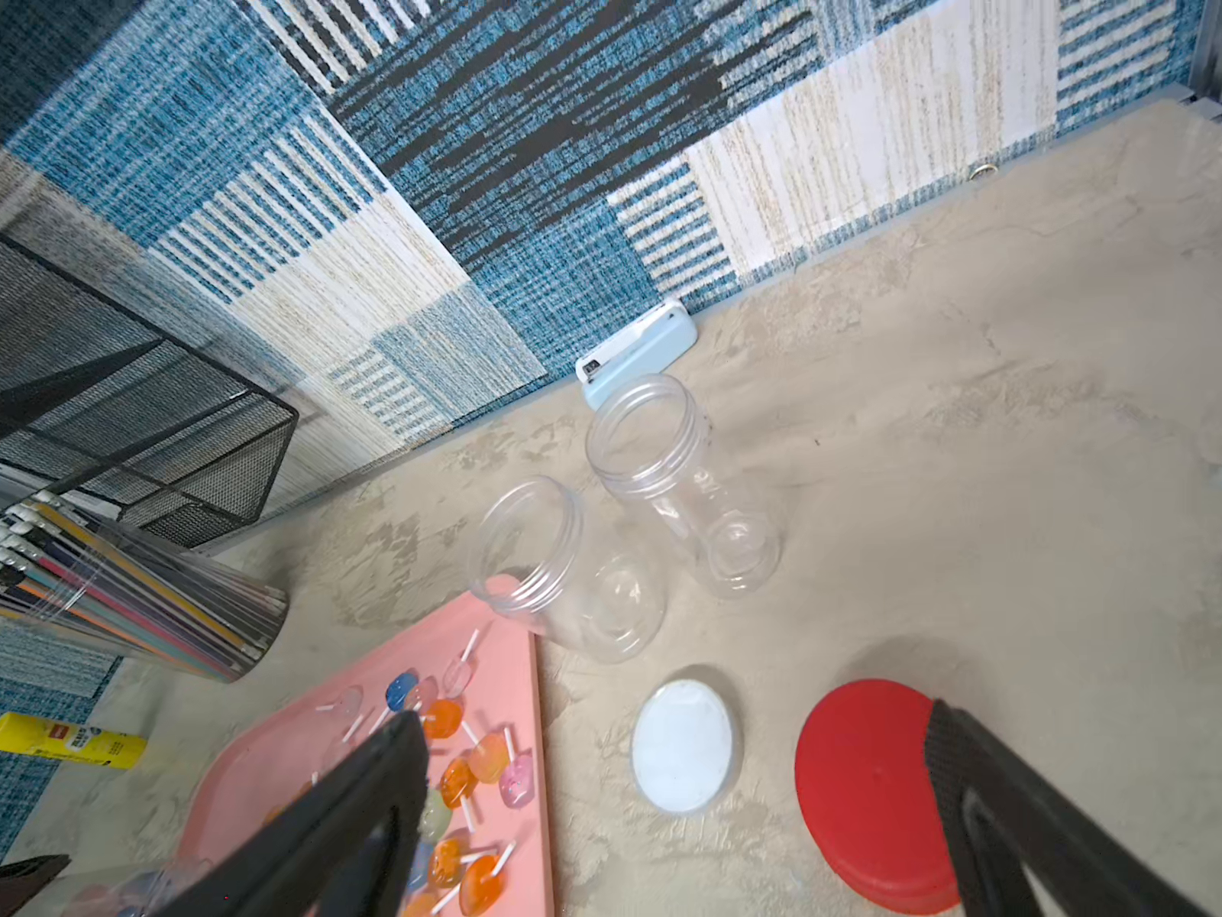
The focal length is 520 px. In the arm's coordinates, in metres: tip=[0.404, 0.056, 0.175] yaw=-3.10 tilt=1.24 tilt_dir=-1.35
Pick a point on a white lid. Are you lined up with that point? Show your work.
White lid: at (682, 746)
Where the gripper would land if lowered vertically: (848, 846)
Error right in the picture ≈ -0.074 m
Error up in the picture ≈ 0.042 m
Picture right, in the arm's axes = (cos(yaw), sin(yaw)) = (cos(-3.10), sin(-3.10)) = (-0.999, -0.042)
Picture up, in the arm's axes = (-sin(yaw), cos(yaw)) = (0.042, -0.999)
Move = error right · picture right + error up · picture up = -0.074 · (-0.999, -0.042) + 0.042 · (0.042, -0.999) = (0.076, -0.039) m
New position = tip + move = (0.404, 0.056) + (0.076, -0.039) = (0.480, 0.017) m
Length of the move = √(0.076² + (-0.039)²) = 0.085 m
Lined up (within 0.02 m)? 0.085 ≥ 0.02, so no
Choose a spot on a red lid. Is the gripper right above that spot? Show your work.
Red lid: at (869, 785)
Where the gripper would land if lowered vertically: (848, 846)
Error right in the picture ≈ 0.012 m
Error up in the picture ≈ 0.017 m
Picture right, in the arm's axes = (cos(yaw), sin(yaw)) = (cos(-3.10), sin(-3.10)) = (-0.999, -0.042)
Picture up, in the arm's axes = (-sin(yaw), cos(yaw)) = (0.042, -0.999)
Move = error right · picture right + error up · picture up = 0.012 · (-0.999, -0.042) + 0.017 · (0.042, -0.999) = (-0.011, -0.017) m
New position = tip + move = (0.404, 0.056) + (-0.011, -0.017) = (0.393, 0.039) m
Length of the move = √((-0.011)² + (-0.017)²) = 0.02025 m
Lined up (within 0.02 m)? 0.02025 ≥ 0.02, so no
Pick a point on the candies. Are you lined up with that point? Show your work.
Candies: at (441, 720)
Where the gripper would land if lowered vertically: (848, 846)
Error right in the picture ≈ -0.244 m
Error up in the picture ≈ 0.074 m
Picture right, in the arm's axes = (cos(yaw), sin(yaw)) = (cos(-3.10), sin(-3.10)) = (-0.999, -0.042)
Picture up, in the arm's axes = (-sin(yaw), cos(yaw)) = (0.042, -0.999)
Move = error right · picture right + error up · picture up = -0.244 · (-0.999, -0.042) + 0.074 · (0.042, -0.999) = (0.247, -0.064) m
New position = tip + move = (0.404, 0.056) + (0.247, -0.064) = (0.651, -0.008) m
Length of the move = √(0.247² + (-0.064)²) = 0.255 m
Lined up (within 0.02 m)? 0.255 ≥ 0.02, so no
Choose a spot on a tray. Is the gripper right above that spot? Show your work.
Tray: at (273, 762)
Where the gripper would land if lowered vertically: (848, 846)
Error right in the picture ≈ -0.413 m
Error up in the picture ≈ 0.068 m
Picture right, in the arm's axes = (cos(yaw), sin(yaw)) = (cos(-3.10), sin(-3.10)) = (-0.999, -0.042)
Picture up, in the arm's axes = (-sin(yaw), cos(yaw)) = (0.042, -0.999)
Move = error right · picture right + error up · picture up = -0.413 · (-0.999, -0.042) + 0.068 · (0.042, -0.999) = (0.415, -0.051) m
New position = tip + move = (0.404, 0.056) + (0.415, -0.051) = (0.819, 0.005) m
Length of the move = √(0.415² + (-0.051)²) = 0.418 m
Lined up (within 0.02 m)? 0.418 ≥ 0.02, so no
